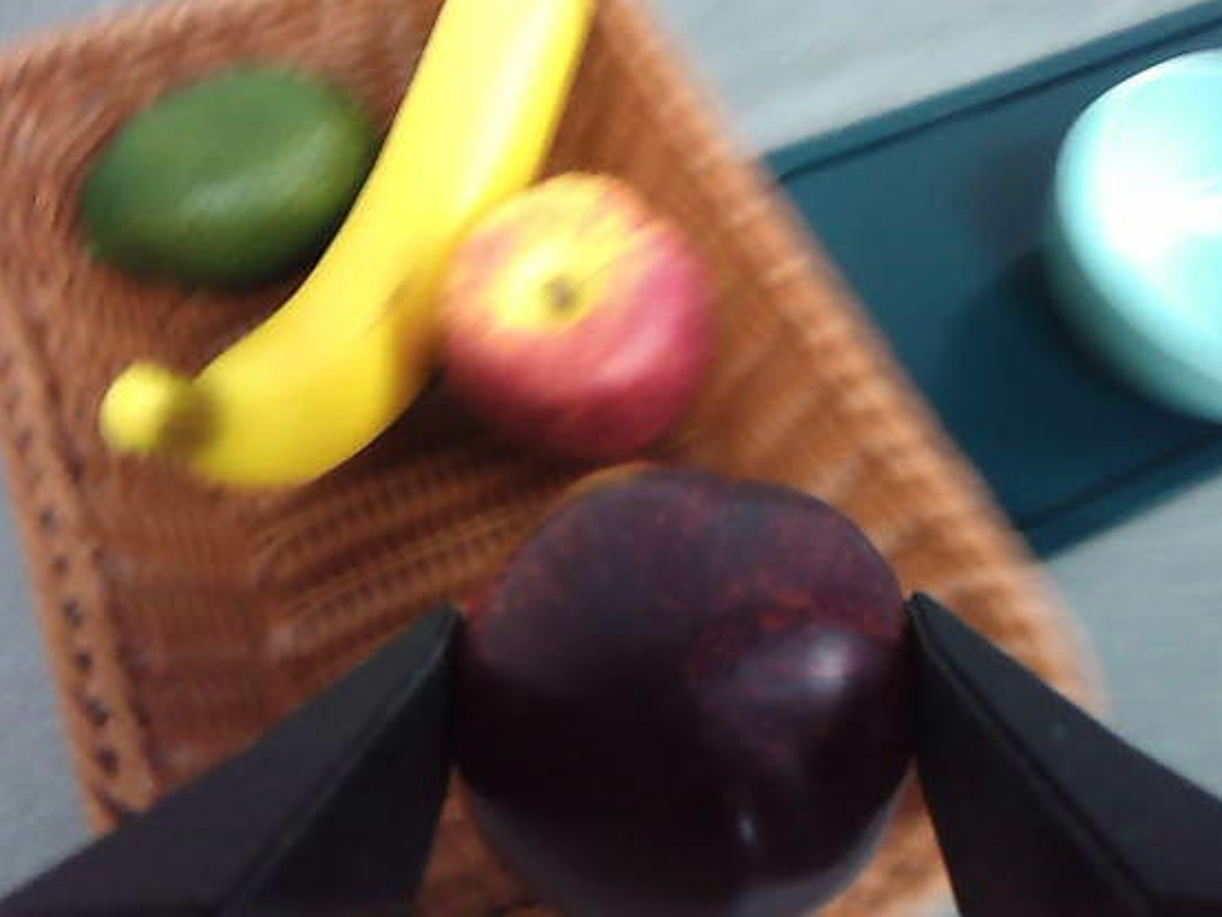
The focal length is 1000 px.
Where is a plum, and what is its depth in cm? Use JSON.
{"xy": [690, 690], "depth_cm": 10.2}
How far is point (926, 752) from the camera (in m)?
0.11
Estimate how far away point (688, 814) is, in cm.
10.0
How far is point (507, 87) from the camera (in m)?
0.28
